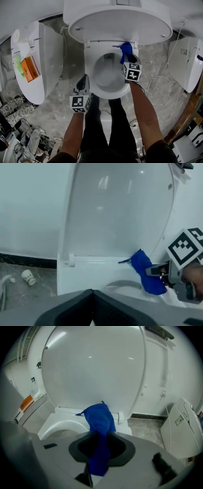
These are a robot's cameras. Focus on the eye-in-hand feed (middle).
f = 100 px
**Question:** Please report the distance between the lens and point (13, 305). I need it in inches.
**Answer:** Around 16.2 inches

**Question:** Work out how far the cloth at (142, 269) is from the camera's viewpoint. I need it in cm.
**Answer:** Around 32.9 centimetres

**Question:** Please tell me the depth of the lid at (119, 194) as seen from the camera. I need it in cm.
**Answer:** Around 25.1 centimetres

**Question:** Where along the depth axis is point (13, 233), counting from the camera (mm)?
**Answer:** Around 540 millimetres

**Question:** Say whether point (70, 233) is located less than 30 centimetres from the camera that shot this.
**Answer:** Yes

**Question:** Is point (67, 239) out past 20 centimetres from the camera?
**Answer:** Yes

